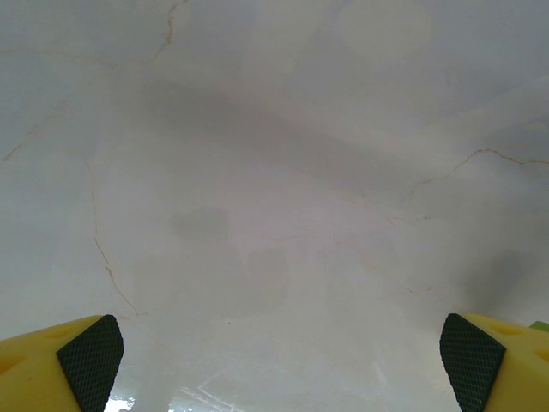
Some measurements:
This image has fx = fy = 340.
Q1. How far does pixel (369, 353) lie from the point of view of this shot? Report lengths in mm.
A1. Looks like 210 mm.

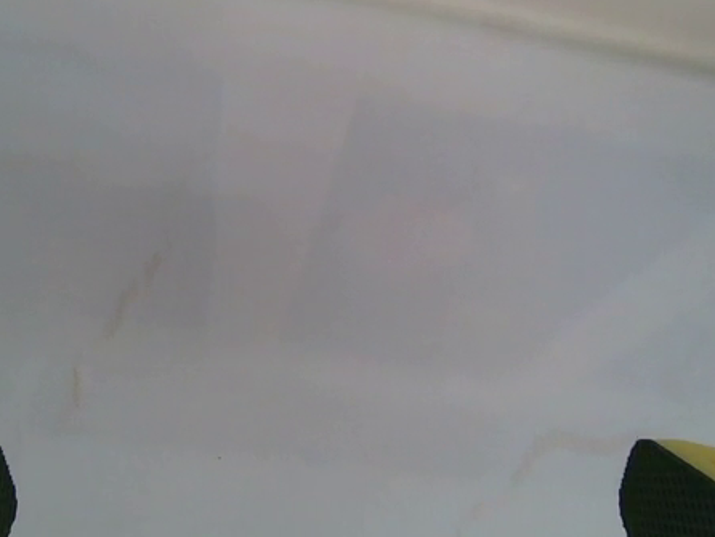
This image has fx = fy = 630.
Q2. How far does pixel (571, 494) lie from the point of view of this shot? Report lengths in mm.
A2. Looks like 306 mm.

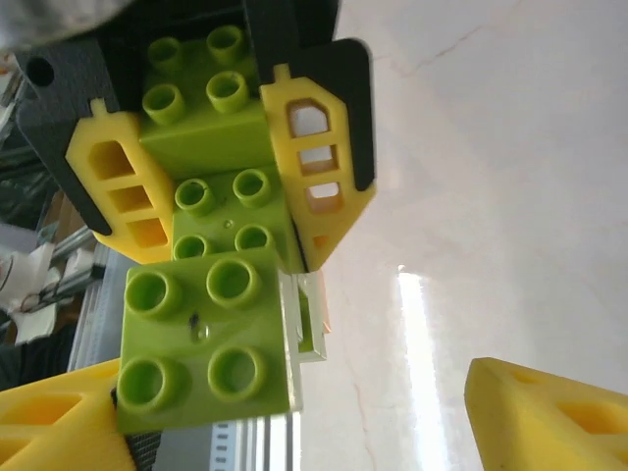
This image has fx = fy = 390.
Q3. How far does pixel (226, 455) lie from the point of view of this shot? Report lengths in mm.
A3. Looks like 403 mm.

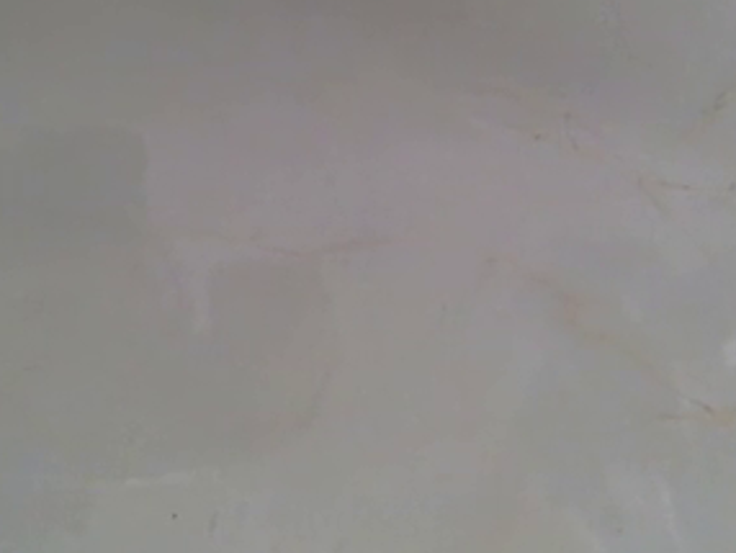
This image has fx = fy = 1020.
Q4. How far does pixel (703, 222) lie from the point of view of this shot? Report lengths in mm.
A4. Looks like 218 mm.

